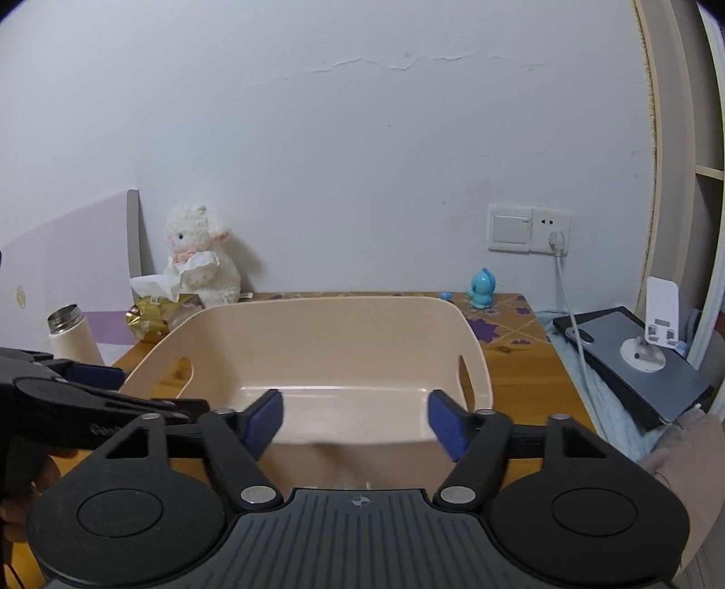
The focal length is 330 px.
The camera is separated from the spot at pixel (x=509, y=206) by 58 cm.
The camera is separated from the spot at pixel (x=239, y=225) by 68 cm.
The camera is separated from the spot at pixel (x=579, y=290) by 62 cm.
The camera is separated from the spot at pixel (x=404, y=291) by 69 cm.
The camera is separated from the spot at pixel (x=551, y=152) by 51 cm.
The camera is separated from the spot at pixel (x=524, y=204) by 57 cm.
